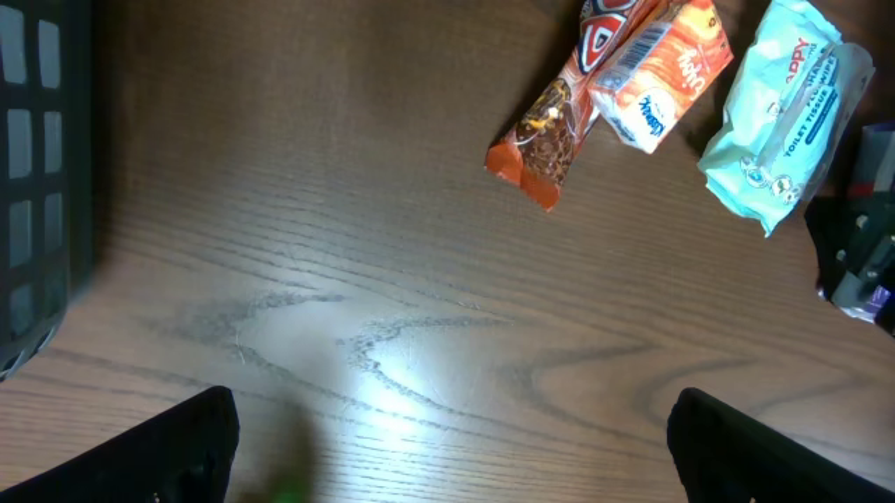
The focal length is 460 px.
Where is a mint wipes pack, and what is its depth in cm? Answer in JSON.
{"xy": [806, 71], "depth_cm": 24.9}
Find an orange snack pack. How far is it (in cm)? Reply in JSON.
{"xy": [663, 69], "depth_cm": 23.6}
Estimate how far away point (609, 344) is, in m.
0.321
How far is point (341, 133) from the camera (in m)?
0.262
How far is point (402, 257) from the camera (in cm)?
28.5
